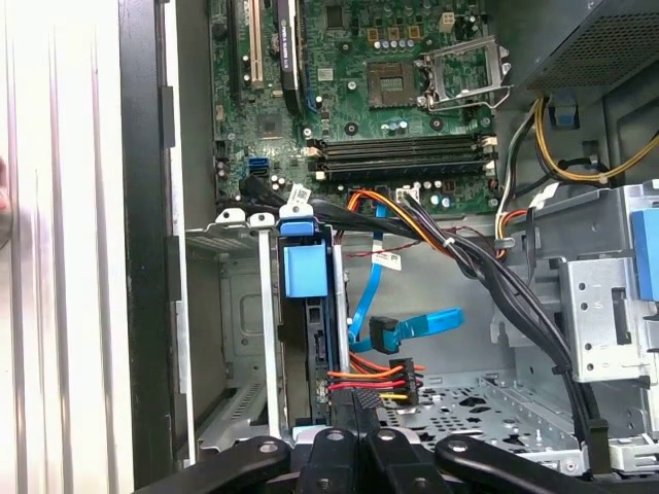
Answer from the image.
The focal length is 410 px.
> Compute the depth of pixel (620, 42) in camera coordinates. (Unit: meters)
0.268 meters.
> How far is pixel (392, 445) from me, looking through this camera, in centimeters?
11.2 centimeters.
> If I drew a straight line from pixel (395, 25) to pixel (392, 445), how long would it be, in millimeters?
362 millimeters.
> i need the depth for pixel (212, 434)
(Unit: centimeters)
22.4 centimeters.
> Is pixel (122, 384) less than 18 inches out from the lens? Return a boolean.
True
